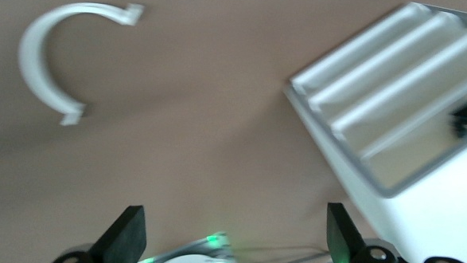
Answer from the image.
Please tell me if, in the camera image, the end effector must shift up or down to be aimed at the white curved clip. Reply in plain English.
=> Up from the camera's view.
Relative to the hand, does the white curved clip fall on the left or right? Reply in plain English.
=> Should be left.
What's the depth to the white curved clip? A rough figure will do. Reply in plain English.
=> Somewhere near 41 centimetres.
